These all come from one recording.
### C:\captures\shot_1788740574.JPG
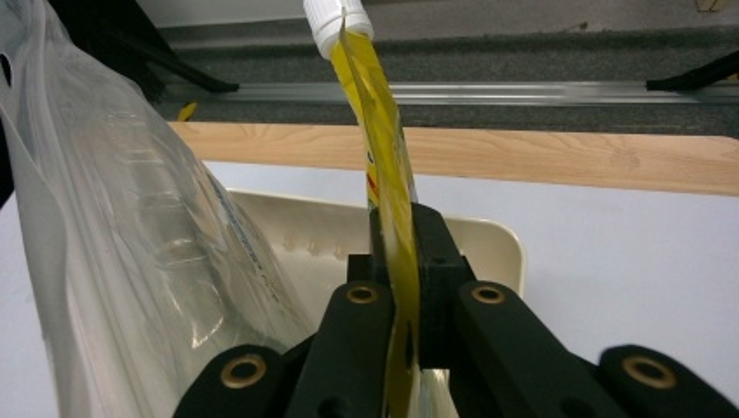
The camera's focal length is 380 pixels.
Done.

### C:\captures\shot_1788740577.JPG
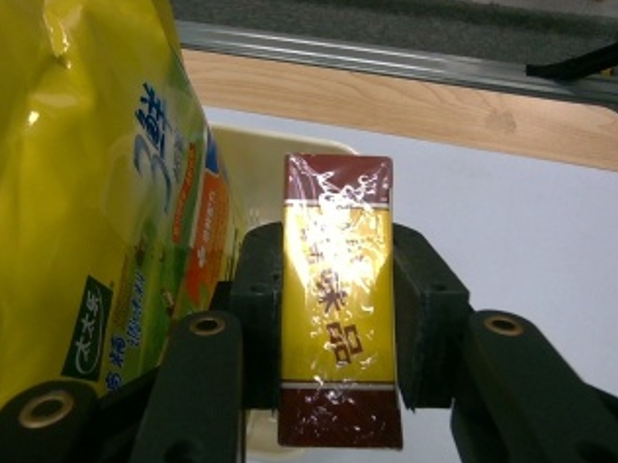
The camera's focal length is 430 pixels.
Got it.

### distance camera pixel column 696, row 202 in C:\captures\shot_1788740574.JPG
30.2 cm

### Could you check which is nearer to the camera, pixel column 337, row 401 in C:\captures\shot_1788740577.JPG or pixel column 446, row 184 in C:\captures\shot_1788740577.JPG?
pixel column 337, row 401 in C:\captures\shot_1788740577.JPG

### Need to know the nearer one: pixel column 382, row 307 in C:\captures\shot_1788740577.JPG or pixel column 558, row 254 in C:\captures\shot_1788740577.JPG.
pixel column 382, row 307 in C:\captures\shot_1788740577.JPG

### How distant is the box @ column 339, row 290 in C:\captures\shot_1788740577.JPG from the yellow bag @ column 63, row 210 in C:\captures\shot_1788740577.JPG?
5.5 cm

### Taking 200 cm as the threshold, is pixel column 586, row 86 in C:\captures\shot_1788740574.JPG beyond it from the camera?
no

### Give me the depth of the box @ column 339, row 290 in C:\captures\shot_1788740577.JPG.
9.1 cm

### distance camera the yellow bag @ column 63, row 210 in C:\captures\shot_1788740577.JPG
7.2 cm

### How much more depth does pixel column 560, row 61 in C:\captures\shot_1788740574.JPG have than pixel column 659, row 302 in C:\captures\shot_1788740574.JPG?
89.5 cm

